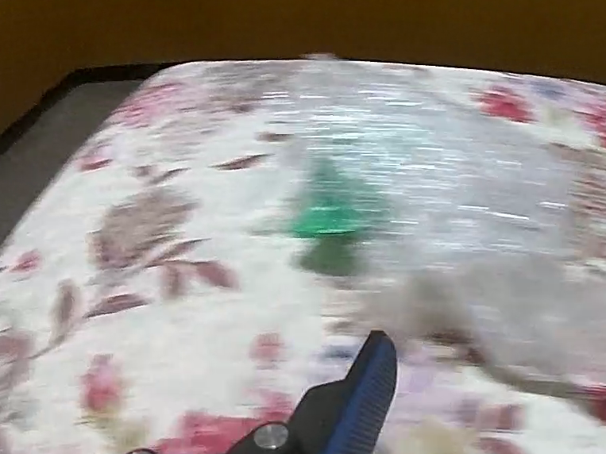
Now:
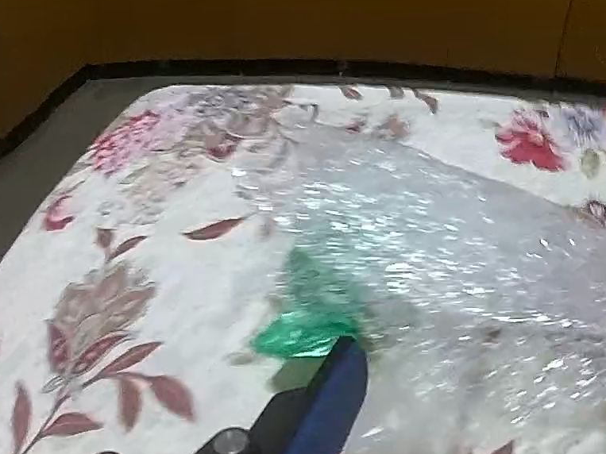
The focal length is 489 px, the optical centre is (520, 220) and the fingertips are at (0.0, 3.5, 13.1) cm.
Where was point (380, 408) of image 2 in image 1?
[390, 276]
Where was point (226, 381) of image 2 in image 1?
[262, 261]
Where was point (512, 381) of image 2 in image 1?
[498, 258]
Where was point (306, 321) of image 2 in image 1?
[328, 217]
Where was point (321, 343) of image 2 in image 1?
[342, 231]
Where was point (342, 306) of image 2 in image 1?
[358, 204]
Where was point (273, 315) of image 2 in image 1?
[299, 215]
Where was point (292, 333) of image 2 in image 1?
[316, 226]
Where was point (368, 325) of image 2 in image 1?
[379, 217]
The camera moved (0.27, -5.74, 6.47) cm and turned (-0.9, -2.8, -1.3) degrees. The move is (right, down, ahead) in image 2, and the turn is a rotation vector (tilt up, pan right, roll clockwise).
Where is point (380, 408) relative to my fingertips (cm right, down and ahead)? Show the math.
Match in image 1: (390, 276)
Lens distortion: too large to triangulate
Depth by eye ~ 19.5 cm
Right of the camera ~ -6.1 cm
Down from the camera ~ 8.1 cm
Offset = (right, down, depth) - fingertips = (-6.1, 8.1, 19.5) - (0.0, 3.5, 13.1) = (-6.1, 4.6, 6.4) cm
Is that point where the fingertips would close? no
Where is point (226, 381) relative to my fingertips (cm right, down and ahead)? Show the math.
Match in image 1: (262, 261)
Lens distortion: too large to triangulate
Depth by eye ~ 18.4 cm
Right of the camera ~ -13.3 cm
Down from the camera ~ 7.3 cm
Offset = (right, down, depth) - fingertips = (-13.3, 7.3, 18.4) - (0.0, 3.5, 13.1) = (-13.3, 3.8, 5.3) cm
Is that point where the fingertips would close? no
